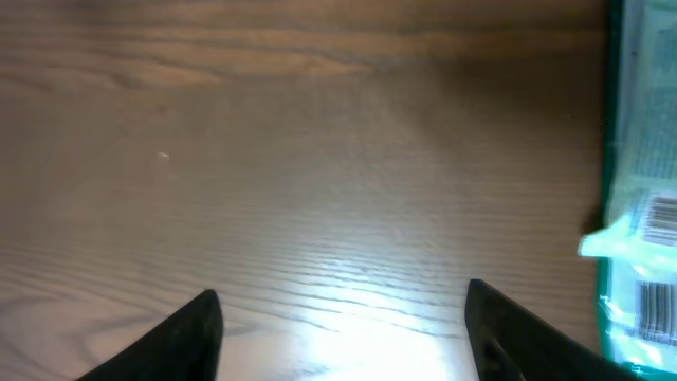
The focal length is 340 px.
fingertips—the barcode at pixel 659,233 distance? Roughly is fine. 16 cm
